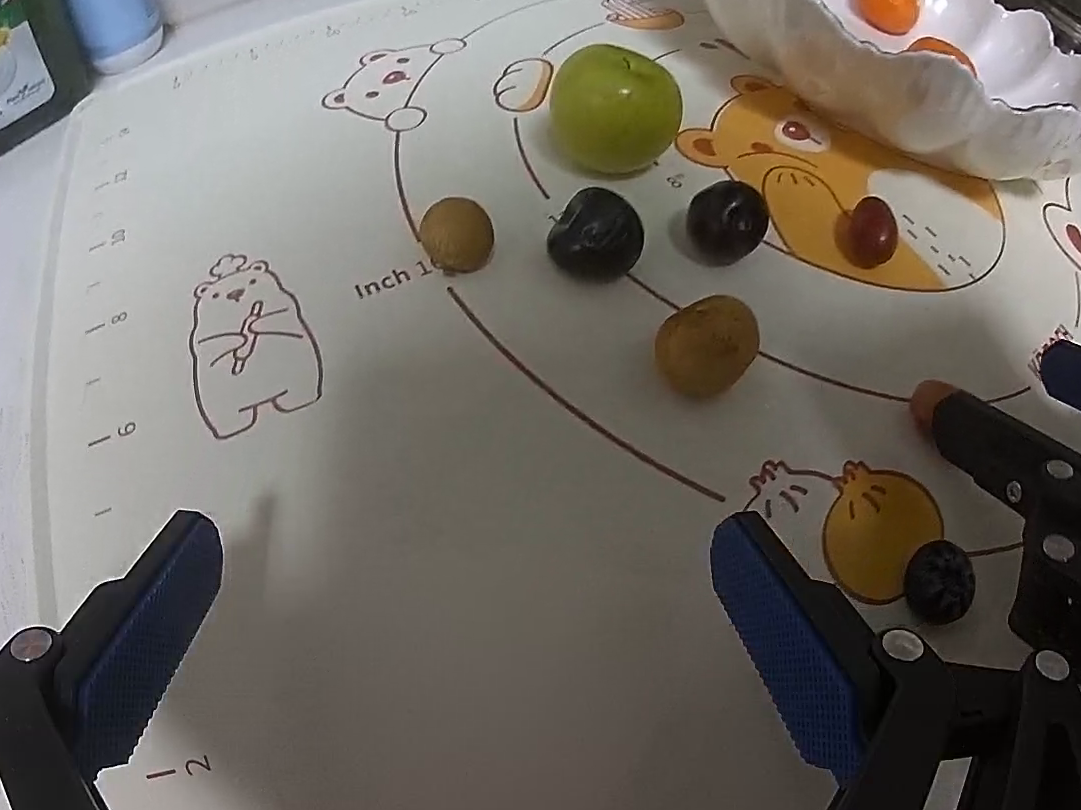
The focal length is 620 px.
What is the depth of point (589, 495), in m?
0.15
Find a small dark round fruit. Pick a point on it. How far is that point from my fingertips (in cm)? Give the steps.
Where the fingertips would meet: pixel (464, 503), depth ≈ 13.1 cm
Small dark round fruit: pixel (598, 235), depth ≈ 17.5 cm
Forward = object depth - fingertip depth = 17.5 - 13.1 = 4.4 cm
Right of the fingertips ≈ 3.9 cm
Down from the fingertips ≈ -6.6 cm
Total distance = √(forward² + right² + down²) = √(4.4² + 3.9² + (-6.6)²) = 8.8 cm
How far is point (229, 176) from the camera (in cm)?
24.2
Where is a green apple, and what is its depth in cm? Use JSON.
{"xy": [614, 99], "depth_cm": 19.2}
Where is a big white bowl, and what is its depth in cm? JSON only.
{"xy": [953, 117], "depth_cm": 17.1}
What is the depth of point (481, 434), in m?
0.16
